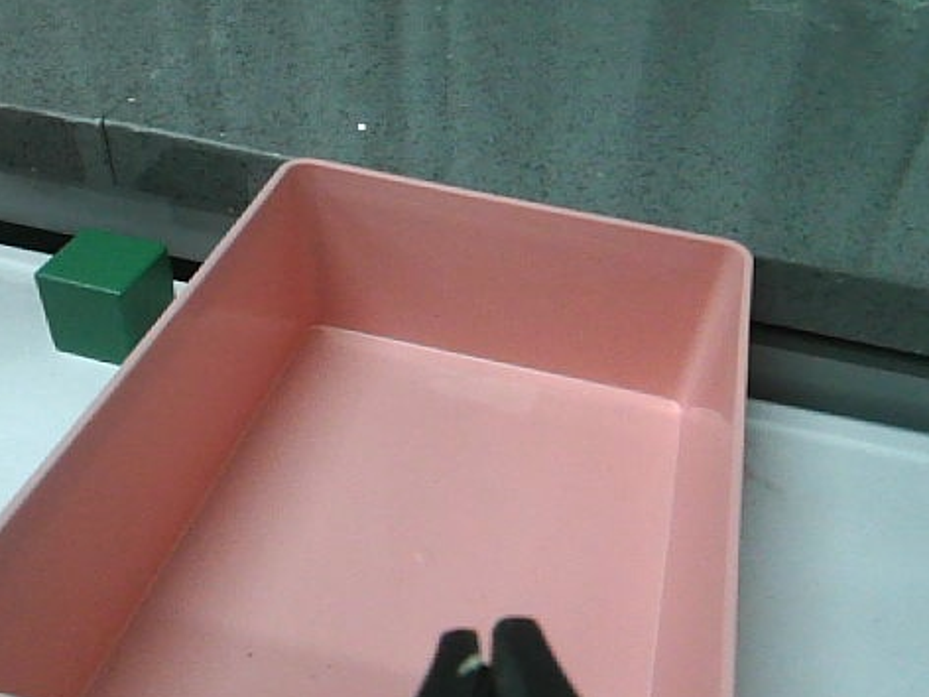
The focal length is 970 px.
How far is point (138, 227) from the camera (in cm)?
56.8
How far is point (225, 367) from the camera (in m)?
0.453
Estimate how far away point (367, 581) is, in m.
0.430
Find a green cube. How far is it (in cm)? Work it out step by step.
Position in the image: (105, 288)
Edge pixels: (89, 357), (113, 236)
Size in pixels = √((113 − 89)² + (357 − 236)²) = 123 px
True size ≈ 6.7 cm
Distance from the camera = focal length × true size ÷ size in pixels = 970 × 6.7 ÷ 123 = 52.8 cm
